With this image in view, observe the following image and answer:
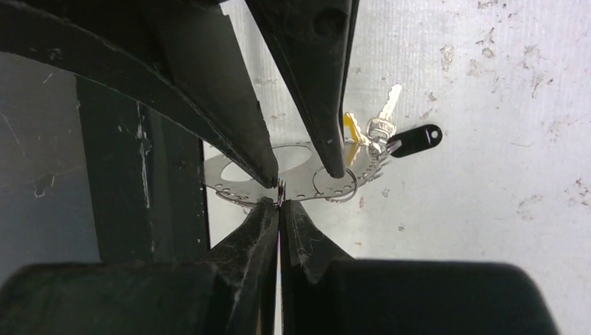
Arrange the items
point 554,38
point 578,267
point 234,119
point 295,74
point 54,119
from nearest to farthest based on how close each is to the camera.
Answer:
point 295,74 → point 234,119 → point 554,38 → point 578,267 → point 54,119

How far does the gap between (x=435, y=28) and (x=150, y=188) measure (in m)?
0.314

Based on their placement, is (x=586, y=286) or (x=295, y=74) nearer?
(x=295, y=74)

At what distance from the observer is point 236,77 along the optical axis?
125 millimetres

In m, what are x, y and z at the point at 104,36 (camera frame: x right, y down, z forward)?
(-0.041, -0.028, 0.071)

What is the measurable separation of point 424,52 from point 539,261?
0.216 metres

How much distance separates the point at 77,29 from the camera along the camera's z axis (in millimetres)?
66

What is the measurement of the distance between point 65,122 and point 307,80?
0.364m

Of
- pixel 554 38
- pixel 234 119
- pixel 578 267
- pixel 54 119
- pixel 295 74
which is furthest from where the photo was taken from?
pixel 54 119

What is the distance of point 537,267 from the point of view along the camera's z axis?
0.313 metres

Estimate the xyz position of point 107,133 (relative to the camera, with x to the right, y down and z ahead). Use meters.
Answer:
(-0.199, -0.036, 0.350)

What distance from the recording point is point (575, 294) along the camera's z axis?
313mm

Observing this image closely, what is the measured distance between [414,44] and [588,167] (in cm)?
18.0

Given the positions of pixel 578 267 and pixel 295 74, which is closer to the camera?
pixel 295 74

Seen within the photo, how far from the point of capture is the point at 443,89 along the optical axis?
295 millimetres

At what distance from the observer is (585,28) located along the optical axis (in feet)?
0.888

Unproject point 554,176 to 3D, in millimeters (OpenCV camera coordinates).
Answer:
(224, 8, 296)

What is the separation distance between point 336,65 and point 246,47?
24.6cm

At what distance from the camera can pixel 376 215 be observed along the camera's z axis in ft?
1.068

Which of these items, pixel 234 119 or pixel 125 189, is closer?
pixel 234 119

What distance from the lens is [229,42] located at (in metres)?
0.125

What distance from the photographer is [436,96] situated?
296 mm

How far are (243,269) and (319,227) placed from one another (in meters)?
0.269
